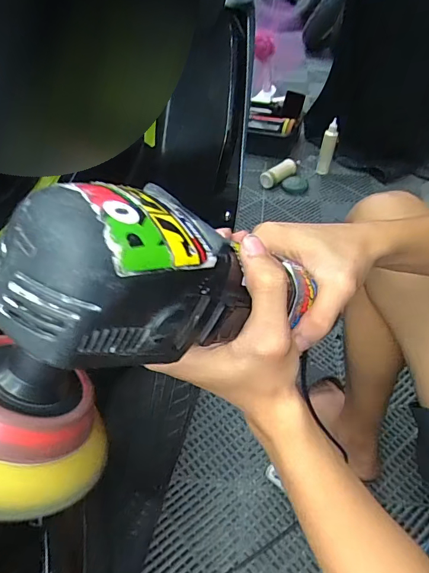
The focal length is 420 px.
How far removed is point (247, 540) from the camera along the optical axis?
0.728 metres

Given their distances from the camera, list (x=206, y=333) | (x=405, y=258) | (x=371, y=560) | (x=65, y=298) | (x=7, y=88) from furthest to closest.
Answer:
(x=7, y=88)
(x=405, y=258)
(x=371, y=560)
(x=206, y=333)
(x=65, y=298)

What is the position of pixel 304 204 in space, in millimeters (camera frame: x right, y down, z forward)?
(323, -293, 1496)

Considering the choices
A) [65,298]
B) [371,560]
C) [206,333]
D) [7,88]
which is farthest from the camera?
[7,88]

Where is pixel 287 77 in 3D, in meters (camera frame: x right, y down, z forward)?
(0.434, -1.239, 2.484)

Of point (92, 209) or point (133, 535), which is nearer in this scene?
point (92, 209)

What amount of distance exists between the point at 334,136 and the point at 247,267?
150.9cm

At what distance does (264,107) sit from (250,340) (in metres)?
1.714

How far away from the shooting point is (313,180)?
161.9 centimetres

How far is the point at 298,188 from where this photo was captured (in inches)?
61.77

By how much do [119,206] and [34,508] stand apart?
127 mm

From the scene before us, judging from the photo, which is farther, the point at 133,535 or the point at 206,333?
the point at 133,535

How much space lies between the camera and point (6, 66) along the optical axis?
1.997 ft

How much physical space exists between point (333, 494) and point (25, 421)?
0.658ft

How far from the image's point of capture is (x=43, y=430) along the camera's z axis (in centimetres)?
17.6

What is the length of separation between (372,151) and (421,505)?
128.1cm

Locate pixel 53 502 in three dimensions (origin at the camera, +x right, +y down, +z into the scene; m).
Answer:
(-0.068, 0.091, 0.177)

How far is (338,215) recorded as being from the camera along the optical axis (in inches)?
58.00

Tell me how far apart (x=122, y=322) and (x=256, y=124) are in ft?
5.436

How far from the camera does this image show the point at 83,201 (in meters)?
0.158

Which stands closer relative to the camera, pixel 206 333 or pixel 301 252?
pixel 206 333

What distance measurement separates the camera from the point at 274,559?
705mm

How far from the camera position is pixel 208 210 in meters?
0.617
